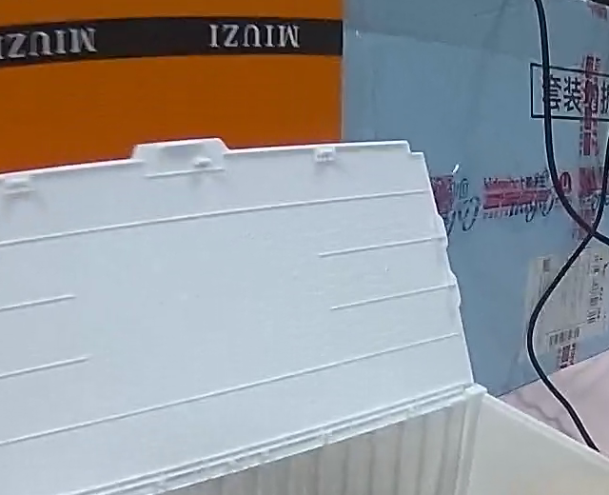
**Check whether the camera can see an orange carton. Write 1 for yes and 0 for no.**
1

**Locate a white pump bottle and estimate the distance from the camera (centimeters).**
no white pump bottle in this image

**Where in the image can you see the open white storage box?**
x=546, y=480

